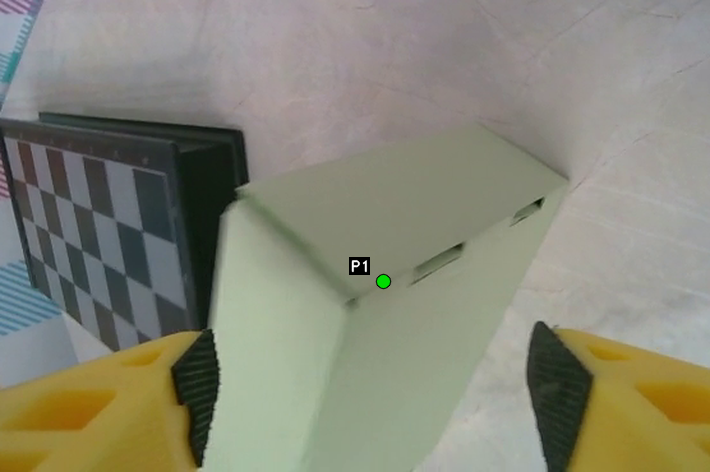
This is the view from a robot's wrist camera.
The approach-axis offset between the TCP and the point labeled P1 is 1.2 cm.
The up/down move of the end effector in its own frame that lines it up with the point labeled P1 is 0.8 cm up.
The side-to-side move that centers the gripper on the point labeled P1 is 0.2 cm to the right.
